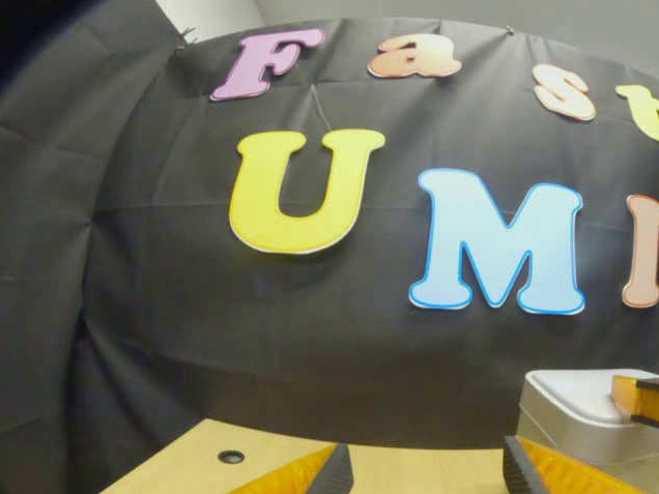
I'd like the distance from the camera to the spot at pixel (x=222, y=177). Measure in centimetres. Don't use digits.
eighty centimetres
I'd like the distance from the camera to the bin at pixel (x=579, y=424). Measure in centimetres. Don't use digits.
nineteen centimetres
I'd like the distance from the camera to the spot at pixel (x=377, y=387). Measure in centimetres. Don't use digits.
sixty-three centimetres
I'd like the distance from the camera to the spot at pixel (x=548, y=252). Measure in centimetres. Don't use digits.
sixty centimetres
I'd like the distance from the camera to the spot at pixel (x=637, y=88). Measure in centimetres. Don't use digits.
seventy centimetres
I'd like the distance from the camera to the spot at pixel (x=400, y=181). Measure in centimetres. Don't use digits.
seventy-two centimetres
Estimate how far the spot at pixel (x=222, y=177) lies from the spot at pixel (x=377, y=387) in the physical scene. Measure in centimetres. Don't use digits.
sixty-seven centimetres
